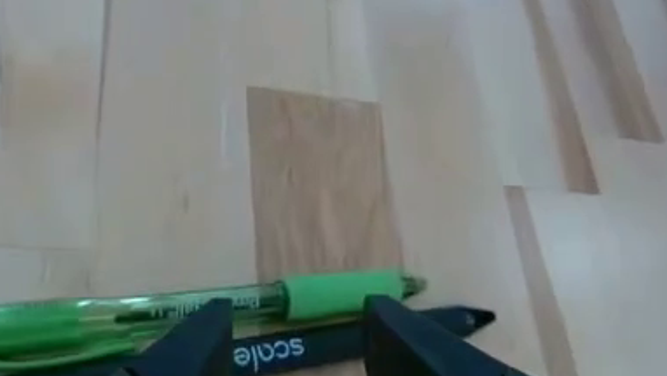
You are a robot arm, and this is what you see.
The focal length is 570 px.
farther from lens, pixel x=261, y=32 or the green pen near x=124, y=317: Pixel x=261, y=32.
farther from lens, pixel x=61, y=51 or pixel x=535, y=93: Pixel x=535, y=93.
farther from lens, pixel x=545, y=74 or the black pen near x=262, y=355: Pixel x=545, y=74.
